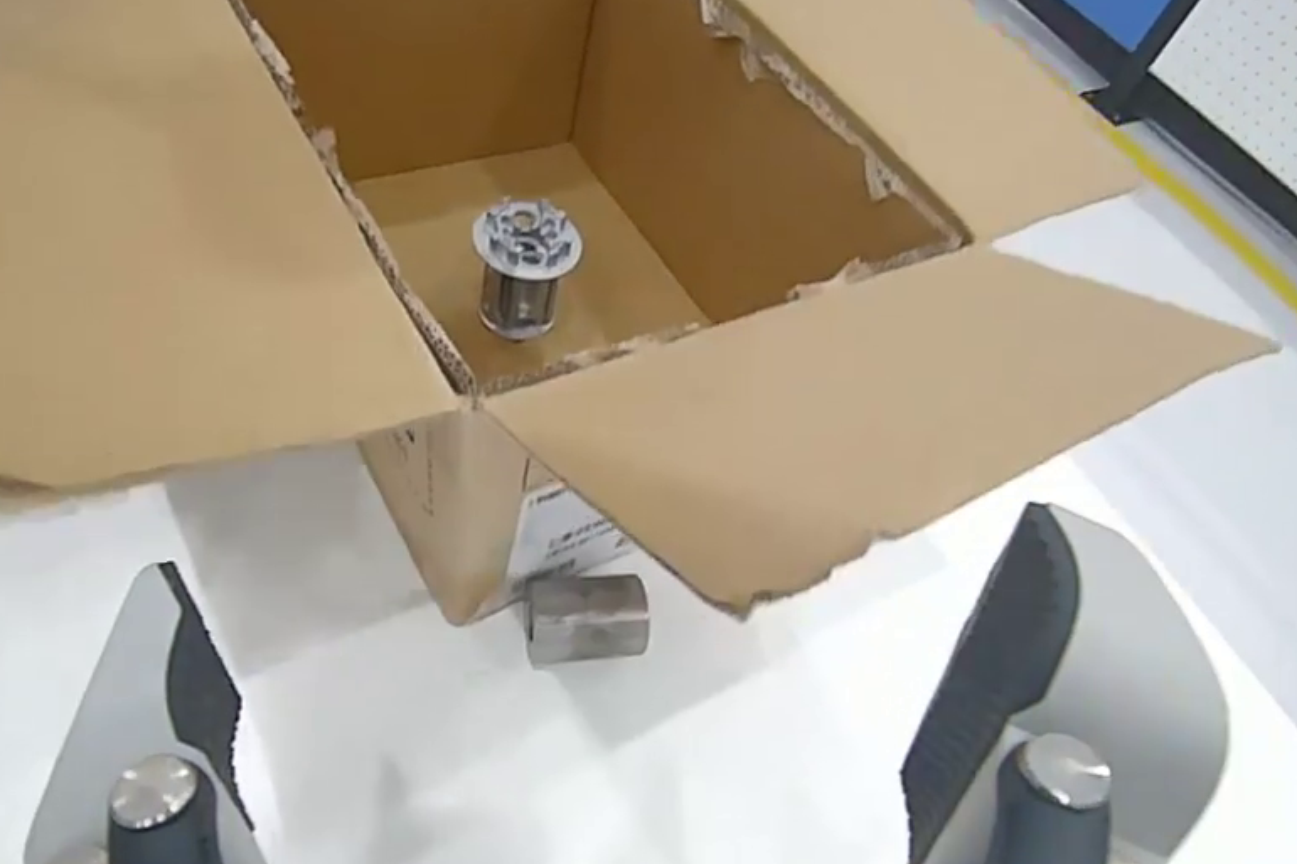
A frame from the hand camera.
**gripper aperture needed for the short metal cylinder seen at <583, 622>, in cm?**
5 cm.

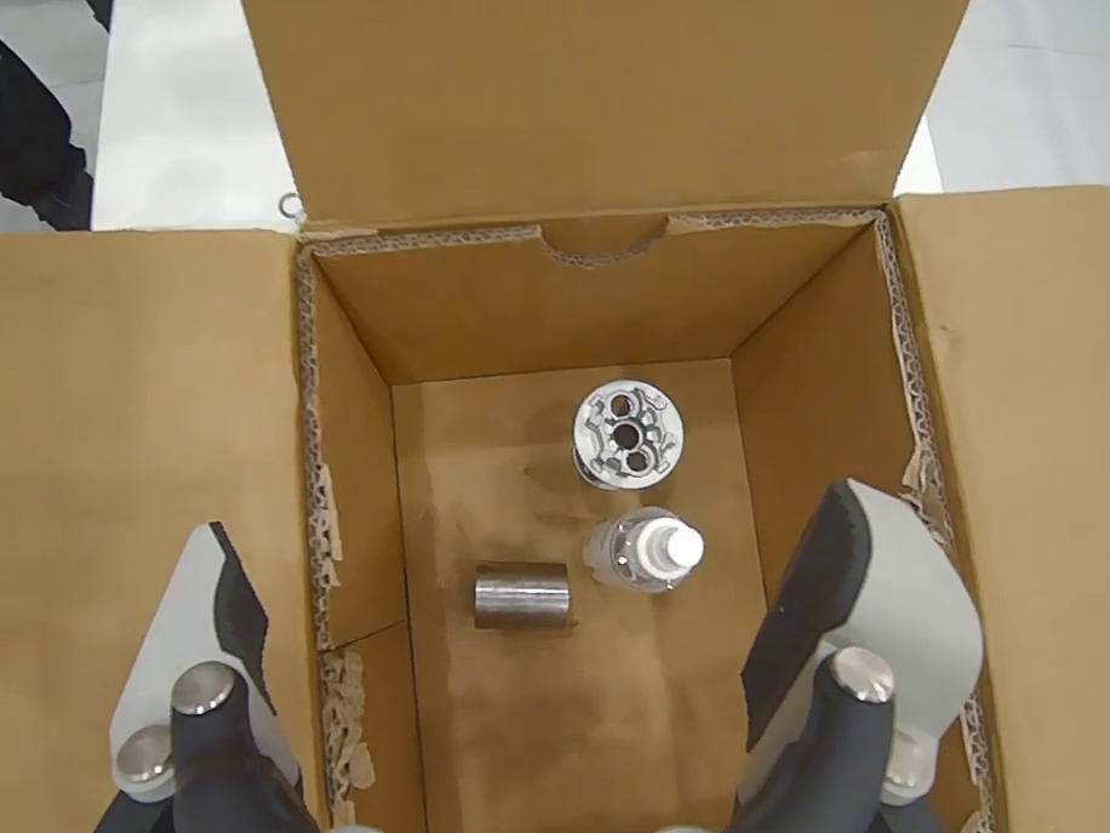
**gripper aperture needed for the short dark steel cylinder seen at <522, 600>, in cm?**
3 cm.

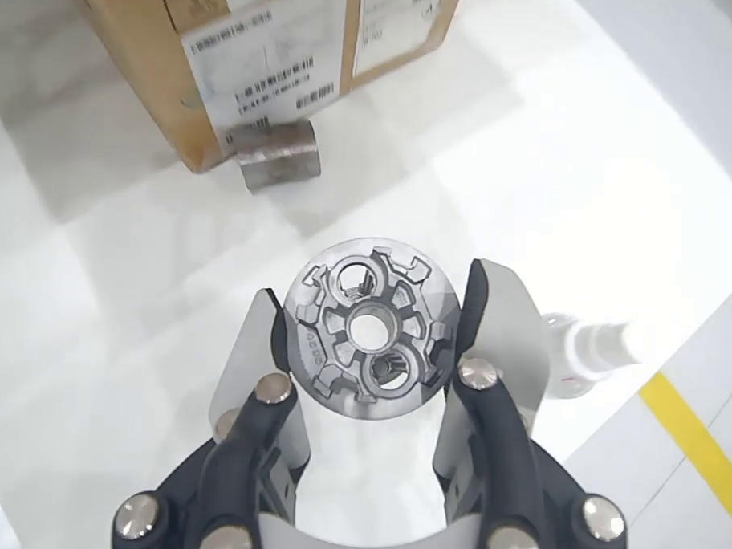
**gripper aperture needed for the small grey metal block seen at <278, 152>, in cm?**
5 cm.

